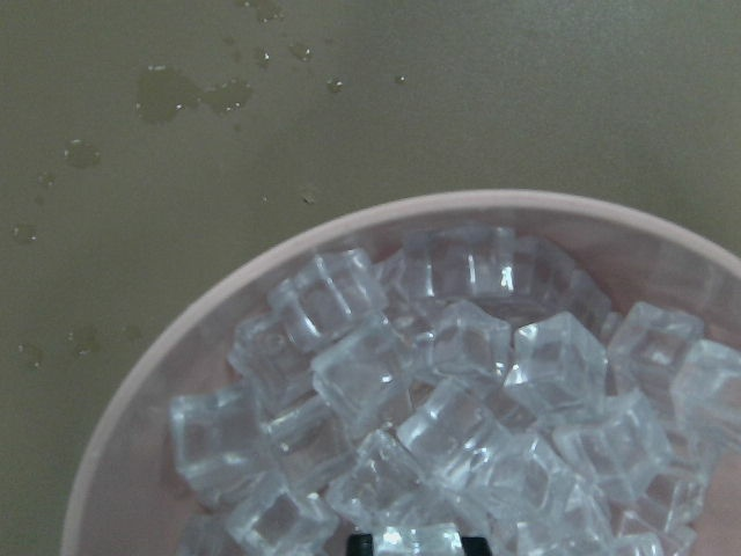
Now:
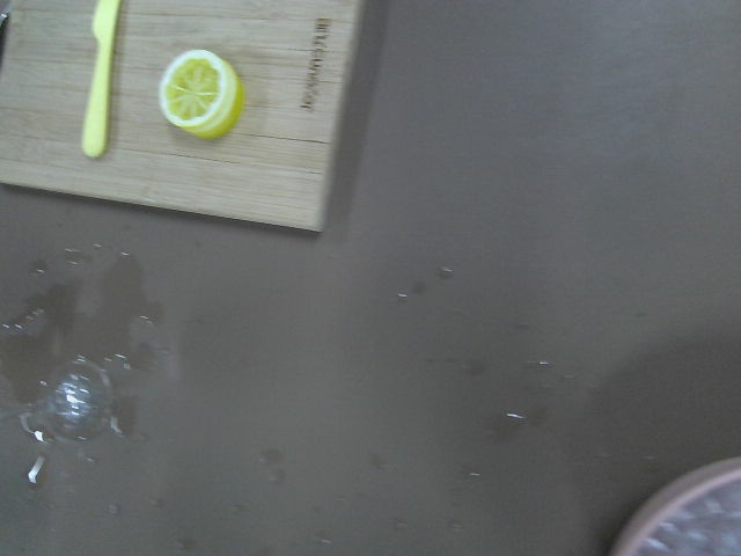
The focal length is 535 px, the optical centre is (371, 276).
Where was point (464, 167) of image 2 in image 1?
out of view
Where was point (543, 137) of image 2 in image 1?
out of view
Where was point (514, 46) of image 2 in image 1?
out of view
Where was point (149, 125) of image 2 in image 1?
out of view
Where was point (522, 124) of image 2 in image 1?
out of view
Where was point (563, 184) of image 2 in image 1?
out of view
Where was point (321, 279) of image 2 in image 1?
out of view
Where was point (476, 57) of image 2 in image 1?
out of view
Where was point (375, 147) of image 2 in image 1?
out of view
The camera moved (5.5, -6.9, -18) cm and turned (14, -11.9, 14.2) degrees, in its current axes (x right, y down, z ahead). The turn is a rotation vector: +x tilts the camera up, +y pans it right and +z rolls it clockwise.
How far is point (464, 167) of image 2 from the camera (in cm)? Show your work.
In image 1: out of view, so can't triangulate
Depth by eye ~ 38.2 cm
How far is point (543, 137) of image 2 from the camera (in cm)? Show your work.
In image 1: out of view, so can't triangulate
Depth by eye ~ 37.3 cm
